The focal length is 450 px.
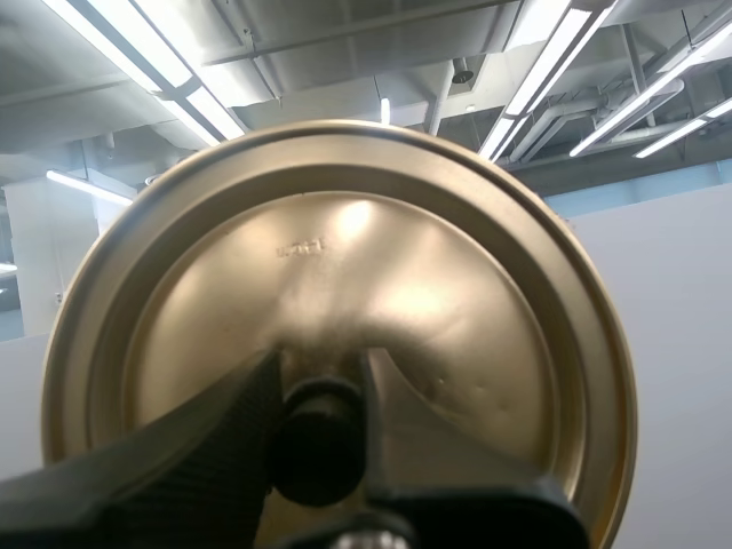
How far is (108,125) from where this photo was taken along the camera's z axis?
250.5 centimetres

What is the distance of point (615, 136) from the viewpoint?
491.2cm

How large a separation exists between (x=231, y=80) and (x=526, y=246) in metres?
2.538

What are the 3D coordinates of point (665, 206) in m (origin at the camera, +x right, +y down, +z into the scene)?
(0.330, -0.076, 0.500)

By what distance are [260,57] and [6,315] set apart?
4.373 metres

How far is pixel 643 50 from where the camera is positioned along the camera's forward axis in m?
4.195

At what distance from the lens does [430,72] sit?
3.806m

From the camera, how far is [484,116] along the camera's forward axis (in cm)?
489.8

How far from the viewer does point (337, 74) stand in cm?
252.4

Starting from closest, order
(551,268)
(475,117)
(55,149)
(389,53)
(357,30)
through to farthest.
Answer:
(551,268), (357,30), (389,53), (55,149), (475,117)

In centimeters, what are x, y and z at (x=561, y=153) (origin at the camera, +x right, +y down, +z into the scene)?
(220.2, -141.0, 521.9)

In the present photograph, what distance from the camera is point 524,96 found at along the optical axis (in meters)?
2.948

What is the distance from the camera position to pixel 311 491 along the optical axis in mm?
112

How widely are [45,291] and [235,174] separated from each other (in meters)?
4.389

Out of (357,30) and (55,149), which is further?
(55,149)

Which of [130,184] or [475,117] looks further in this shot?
[475,117]

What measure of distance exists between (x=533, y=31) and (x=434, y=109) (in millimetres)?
1868

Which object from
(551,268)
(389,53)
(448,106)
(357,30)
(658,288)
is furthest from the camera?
(448,106)

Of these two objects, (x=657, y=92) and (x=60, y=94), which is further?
(x=657, y=92)

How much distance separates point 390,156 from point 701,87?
19.683ft

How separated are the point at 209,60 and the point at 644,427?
227.0cm

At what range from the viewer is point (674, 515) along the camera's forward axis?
1.527ft

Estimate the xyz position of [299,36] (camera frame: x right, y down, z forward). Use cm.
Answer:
(-35.1, -111.3, 207.0)
